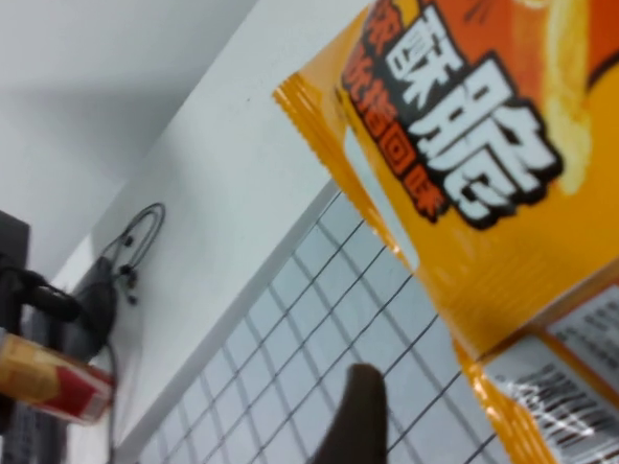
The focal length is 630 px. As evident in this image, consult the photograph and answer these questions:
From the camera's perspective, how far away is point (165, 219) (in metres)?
0.87

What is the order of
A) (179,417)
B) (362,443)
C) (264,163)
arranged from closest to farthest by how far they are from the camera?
1. (362,443)
2. (179,417)
3. (264,163)

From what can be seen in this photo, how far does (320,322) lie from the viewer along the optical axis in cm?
52.0

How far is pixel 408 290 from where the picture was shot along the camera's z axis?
45.6 centimetres

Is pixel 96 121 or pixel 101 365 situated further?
pixel 96 121

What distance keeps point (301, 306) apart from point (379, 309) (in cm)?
9.9

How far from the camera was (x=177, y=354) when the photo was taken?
26.73 inches

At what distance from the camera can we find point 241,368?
0.58 metres

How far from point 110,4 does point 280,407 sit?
0.68 metres

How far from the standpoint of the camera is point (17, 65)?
936 mm

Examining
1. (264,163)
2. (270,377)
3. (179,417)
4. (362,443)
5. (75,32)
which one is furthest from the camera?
(75,32)

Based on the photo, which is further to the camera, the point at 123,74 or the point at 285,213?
the point at 123,74

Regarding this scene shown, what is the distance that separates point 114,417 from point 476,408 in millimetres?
488

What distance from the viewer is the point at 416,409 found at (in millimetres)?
402

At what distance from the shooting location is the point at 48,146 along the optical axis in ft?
3.34

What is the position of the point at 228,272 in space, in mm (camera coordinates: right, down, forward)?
(-86, 43, 673)

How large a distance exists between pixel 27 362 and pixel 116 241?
0.30m

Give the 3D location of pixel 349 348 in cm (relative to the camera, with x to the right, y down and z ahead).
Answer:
(3.1, 8.9, 48.0)

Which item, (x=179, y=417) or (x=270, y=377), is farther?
(x=179, y=417)

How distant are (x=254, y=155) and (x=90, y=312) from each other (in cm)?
35.8

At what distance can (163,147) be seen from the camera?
1021 mm

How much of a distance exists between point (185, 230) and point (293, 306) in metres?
0.29

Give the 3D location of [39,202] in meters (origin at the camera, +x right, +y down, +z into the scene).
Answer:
(-0.448, -0.049, 1.067)
